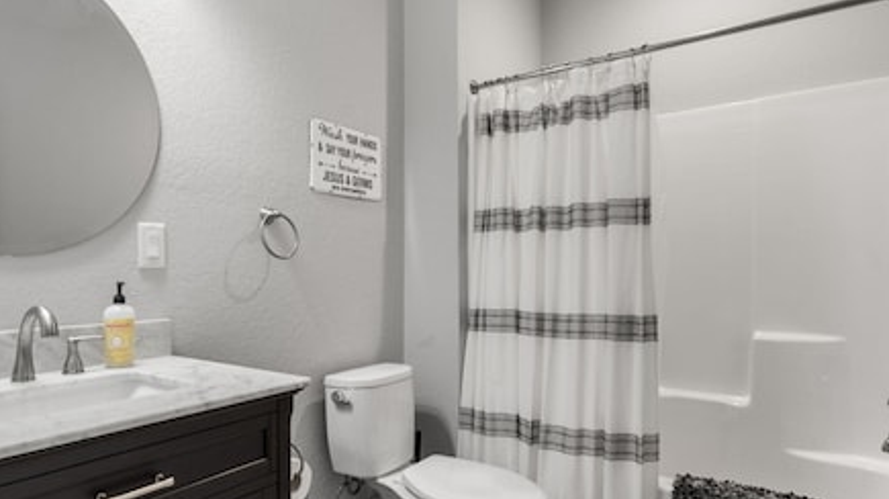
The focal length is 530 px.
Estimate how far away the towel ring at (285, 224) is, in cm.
170.6
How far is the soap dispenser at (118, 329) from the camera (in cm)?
126.1
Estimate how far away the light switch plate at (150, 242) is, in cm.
139.8
